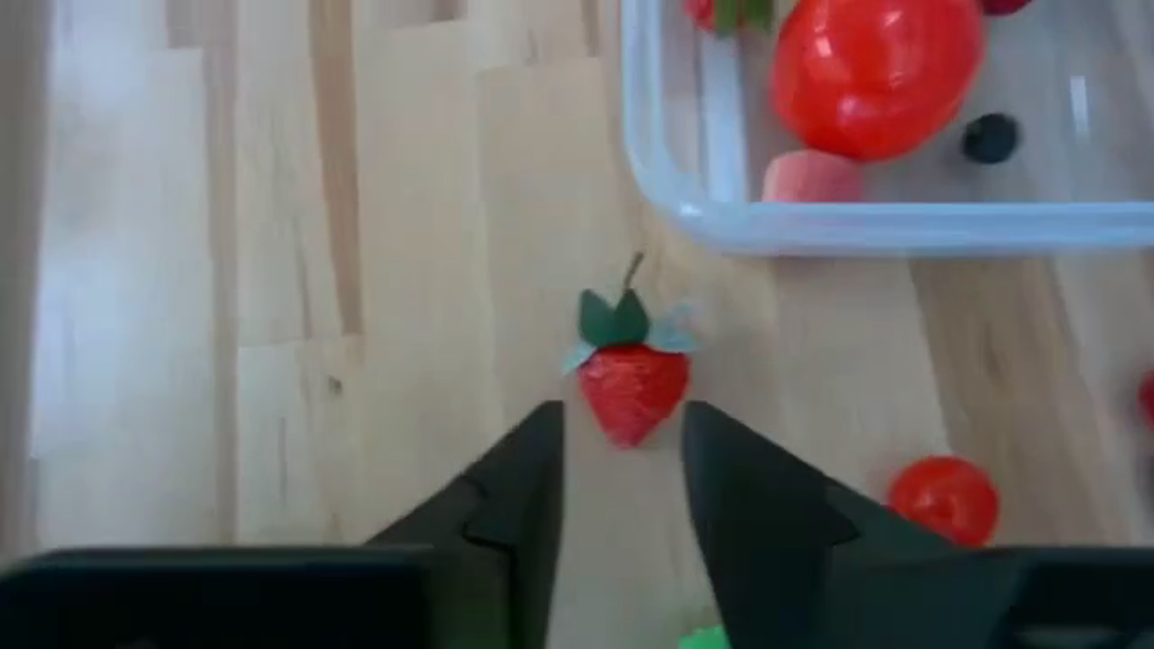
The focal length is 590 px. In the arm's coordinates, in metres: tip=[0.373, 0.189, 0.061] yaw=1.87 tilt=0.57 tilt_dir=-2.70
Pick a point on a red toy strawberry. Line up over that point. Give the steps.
Red toy strawberry: at (631, 361)
Spot straight below the gripper: (636, 440)
Error right in the image ≈ -0.001 m
Error up in the image ≈ 0.020 m
Image right, in the arm's axes = (cos(yaw), sin(yaw)) = (cos(1.87), sin(1.87)) = (-0.295, 0.956)
Image up, in the arm's axes = (-sin(yaw), cos(yaw)) = (-0.956, -0.295)
Move = error right · image right + error up · image up = -0.001 · (-0.295, 0.956) + 0.020 · (-0.956, -0.295) = (-0.019, -0.007) m
Goal = tip + move = (0.373, 0.189) + (-0.019, -0.007) = (0.354, 0.182) m
Distance to move = √((-0.019)² + (-0.007)²) = 0.02025 m
Lined up before moving (within 0.02 m)? 0.02025 ≥ 0.02, so no
